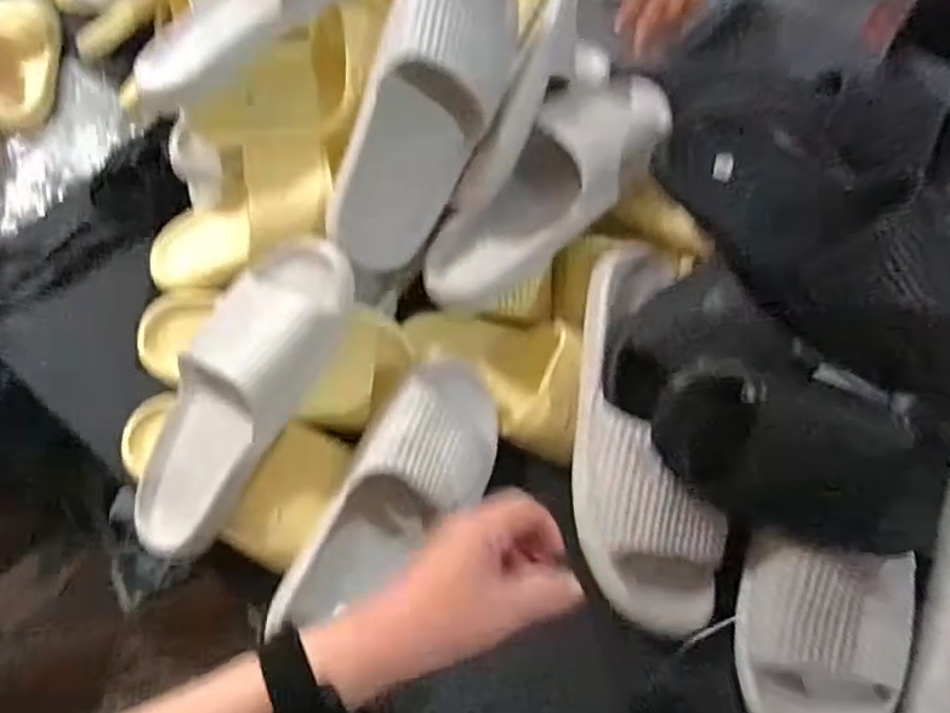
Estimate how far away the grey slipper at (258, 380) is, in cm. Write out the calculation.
Edges: (335, 244), (140, 543)
Actual span parallel to the image plane ≈ 27.7 cm
Span in pixels = √((335 - 140)² + (543 - 244)²) = 357 px
Focal length ≈ 690 px
Depth = focal length · actual span / span in pixels = 690 · 27.7 / 357 = 53.5 cm
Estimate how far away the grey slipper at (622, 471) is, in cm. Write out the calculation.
Edges: (602, 254), (679, 638)
Actual span parallel to the image plane ≈ 29.8 cm
Span in pixels = √((679 - 602)² + (638 - 254)²) = 392 px
Depth = focal length · actual span / span in pixels = 690 · 29.8 / 392 = 52.5 cm
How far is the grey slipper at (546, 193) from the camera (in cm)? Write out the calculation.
Edges: (643, 77), (451, 309)
Actual span parallel to the image plane ≈ 26.0 cm
Span in pixels = √((643 - 451)² + (309 - 77)²) = 301 px
Depth = focal length · actual span / span in pixels = 690 · 26.0 / 301 = 59.6 cm
